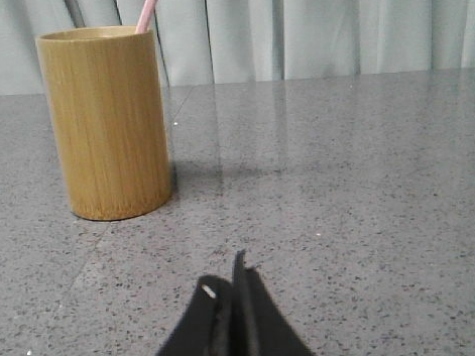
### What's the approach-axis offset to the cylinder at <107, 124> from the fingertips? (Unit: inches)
9.1in along the approach axis.

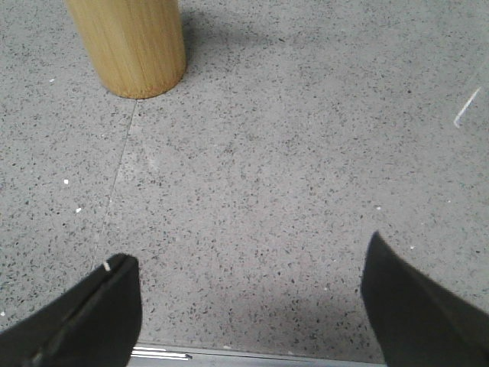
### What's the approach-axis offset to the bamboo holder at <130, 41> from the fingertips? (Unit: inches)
7.6in along the approach axis.

